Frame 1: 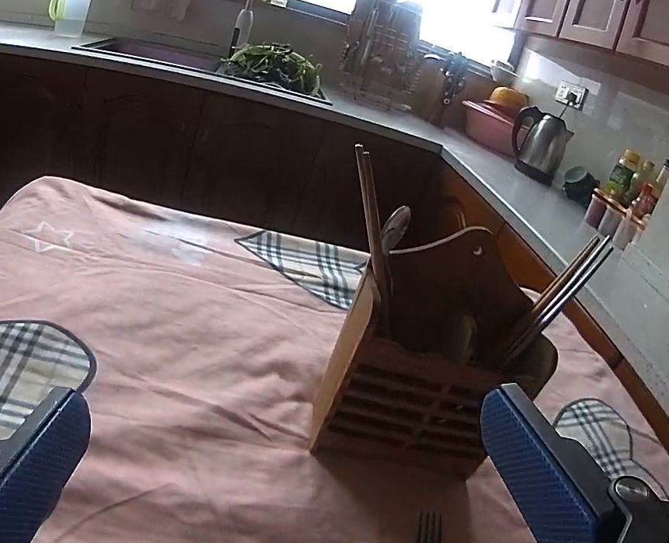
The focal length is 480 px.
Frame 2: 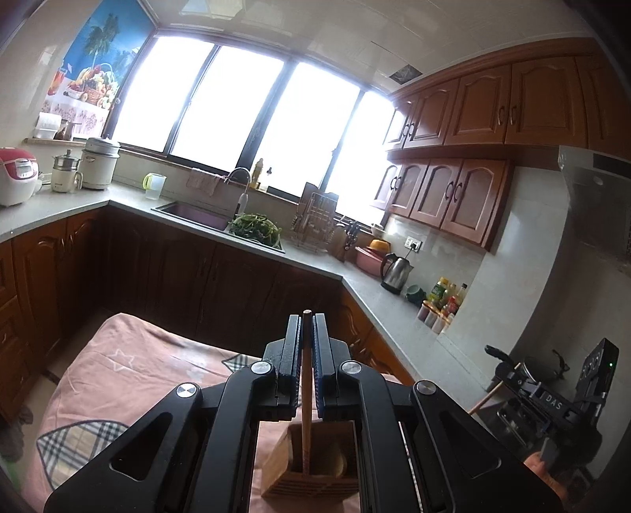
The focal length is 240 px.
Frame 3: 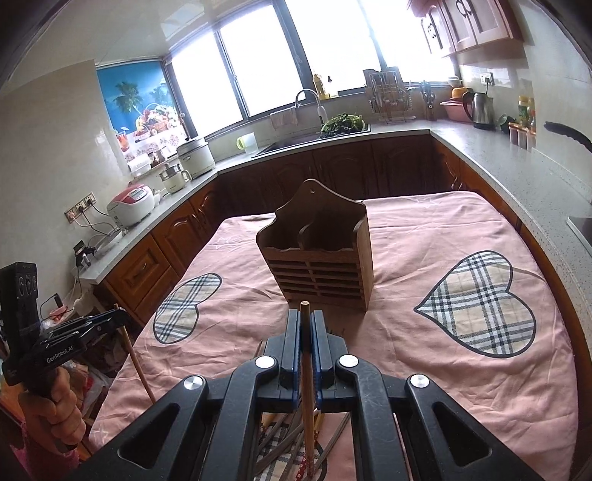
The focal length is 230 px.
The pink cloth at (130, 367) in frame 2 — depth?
About 0.341m
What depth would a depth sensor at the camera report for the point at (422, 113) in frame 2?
About 1.246m
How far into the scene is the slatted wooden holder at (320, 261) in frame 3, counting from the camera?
About 0.301m
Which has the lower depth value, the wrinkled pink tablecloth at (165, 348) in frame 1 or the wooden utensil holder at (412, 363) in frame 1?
The wooden utensil holder
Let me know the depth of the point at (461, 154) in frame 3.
About 0.632m
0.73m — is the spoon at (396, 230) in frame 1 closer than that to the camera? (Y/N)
Y
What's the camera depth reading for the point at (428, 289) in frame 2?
About 1.373m
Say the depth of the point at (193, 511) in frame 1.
About 0.264m
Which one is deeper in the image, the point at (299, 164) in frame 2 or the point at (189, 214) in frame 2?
The point at (299, 164) in frame 2
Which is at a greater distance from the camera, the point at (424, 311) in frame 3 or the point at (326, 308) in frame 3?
The point at (326, 308) in frame 3
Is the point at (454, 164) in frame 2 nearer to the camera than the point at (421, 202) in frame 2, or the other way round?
The point at (454, 164) in frame 2
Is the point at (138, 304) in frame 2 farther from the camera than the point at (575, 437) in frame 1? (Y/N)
Y
